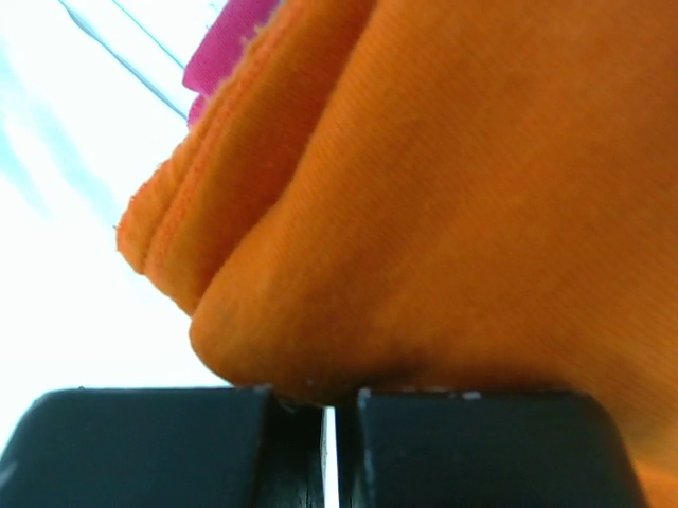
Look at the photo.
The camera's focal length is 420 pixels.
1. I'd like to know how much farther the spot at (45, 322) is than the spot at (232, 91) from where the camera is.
19.4 cm
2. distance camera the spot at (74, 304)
23.3 cm
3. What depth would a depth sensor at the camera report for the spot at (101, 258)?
21.6 cm
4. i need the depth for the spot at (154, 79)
17.4 cm
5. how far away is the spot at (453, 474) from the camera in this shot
3.0 cm
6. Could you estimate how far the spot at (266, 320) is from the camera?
5.1 cm
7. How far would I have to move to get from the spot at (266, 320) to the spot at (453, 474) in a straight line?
2.8 cm
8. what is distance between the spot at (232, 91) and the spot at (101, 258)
20.0 cm
